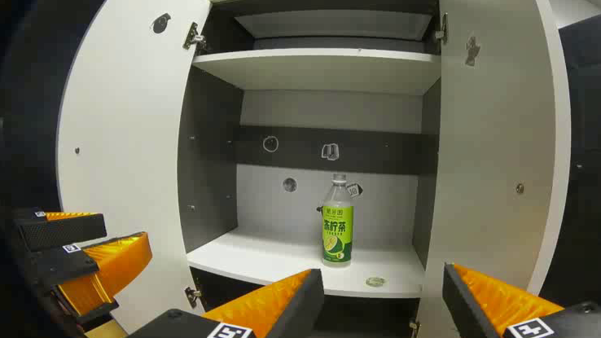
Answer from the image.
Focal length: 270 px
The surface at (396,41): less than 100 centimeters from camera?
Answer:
yes
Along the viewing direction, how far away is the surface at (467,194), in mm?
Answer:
243
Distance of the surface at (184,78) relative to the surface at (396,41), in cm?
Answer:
55.7
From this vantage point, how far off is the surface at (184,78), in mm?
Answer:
426
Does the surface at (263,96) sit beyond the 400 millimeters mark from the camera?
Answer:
yes
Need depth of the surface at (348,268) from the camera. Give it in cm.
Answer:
52.4
